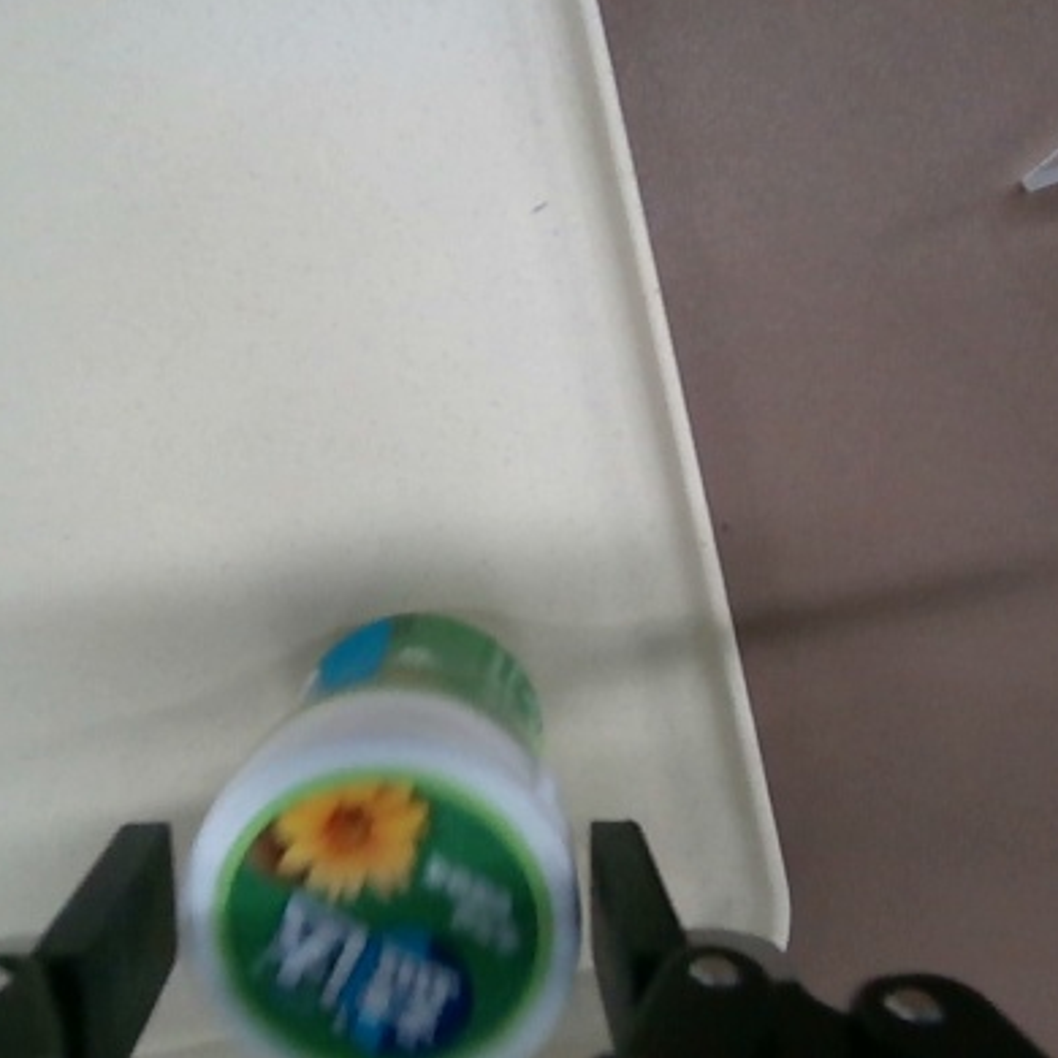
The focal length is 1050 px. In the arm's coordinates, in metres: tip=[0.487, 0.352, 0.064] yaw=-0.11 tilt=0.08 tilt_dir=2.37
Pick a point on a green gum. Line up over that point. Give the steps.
Green gum: pixel (386, 918)
Going straight down, the gripper lands at: (388, 857)
Offset right in the picture: about 0.003 m
Offset up in the picture: about 0.001 m
Picture right, in the arm's axes = (cos(yaw), sin(yaw)) = (cos(-0.11), sin(-0.11)) = (0.994, -0.110)
Picture up, in the arm's axes = (-sin(yaw), cos(yaw)) = (0.110, 0.994)
Move = offset right * picture right + offset up * picture up = 0.003 * (0.994, -0.110) + 0.001 * (0.110, 0.994) = (0.003, 0.001) m
Target = tip + move = (0.487, 0.352) + (0.003, 0.001) = (0.490, 0.353) m
Length of the move = sqrt(0.003^2 + 0.001^2) = 0.003 m
Lined up already (within 0.02 m)? 0.003 < 0.02, so yes
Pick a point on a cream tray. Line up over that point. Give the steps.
Cream tray: pixel (118, 250)
Going straight down, the gripper lands at: (388, 857)
Offset right in the picture: about -0.064 m
Offset up in the picture: about 0.102 m
Picture right, in the arm's axes = (cos(yaw), sin(yaw)) = (cos(-0.11), sin(-0.11)) = (0.994, -0.110)
Picture up, in the arm's axes = (-sin(yaw), cos(yaw)) = (0.110, 0.994)
Move = offset right * picture right + offset up * picture up = -0.064 * (0.994, -0.110) + 0.102 * (0.110, 0.994) = (-0.052, 0.108) m
Target = tip + move = (0.487, 0.352) + (-0.052, 0.108) = (0.435, 0.460) m
Length of the move = sqrt((-0.052)^2 + 0.108^2) = 0.120 m
Lined up already (within 0.02 m)? 0.120 >= 0.02, so no
